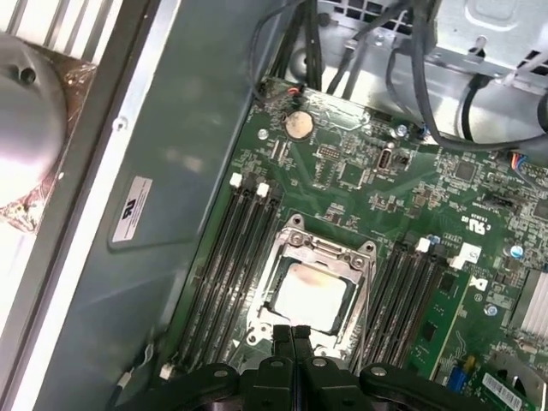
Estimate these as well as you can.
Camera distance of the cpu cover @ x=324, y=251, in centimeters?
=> 24.3 centimeters
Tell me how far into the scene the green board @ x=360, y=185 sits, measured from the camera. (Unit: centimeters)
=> 24.7 centimeters
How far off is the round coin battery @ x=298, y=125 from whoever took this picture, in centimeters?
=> 24.7 centimeters
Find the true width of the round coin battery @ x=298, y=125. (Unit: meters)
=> 0.022 meters
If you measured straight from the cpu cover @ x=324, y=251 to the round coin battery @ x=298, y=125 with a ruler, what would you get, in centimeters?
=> 9.3 centimeters
